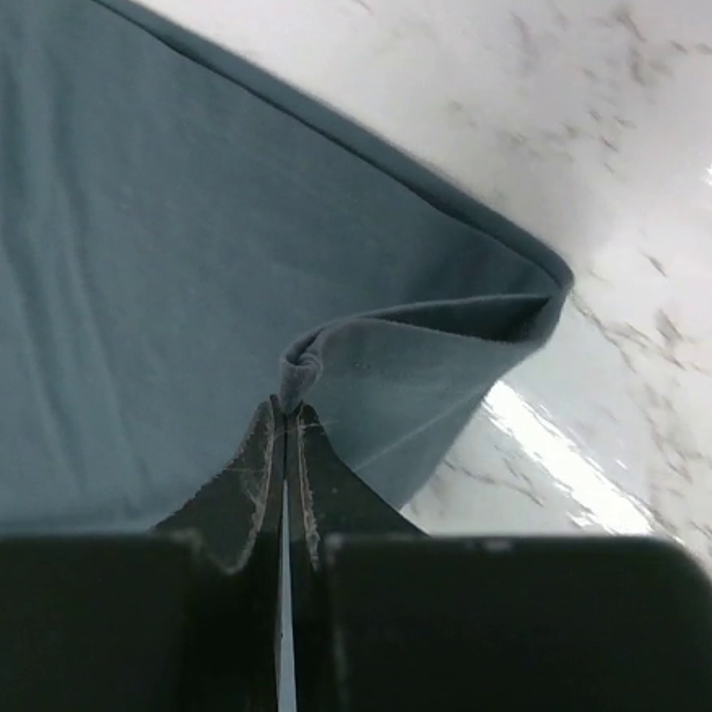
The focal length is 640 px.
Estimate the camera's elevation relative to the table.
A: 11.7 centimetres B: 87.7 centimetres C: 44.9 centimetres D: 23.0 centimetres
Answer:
D
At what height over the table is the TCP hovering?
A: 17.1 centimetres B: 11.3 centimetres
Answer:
B
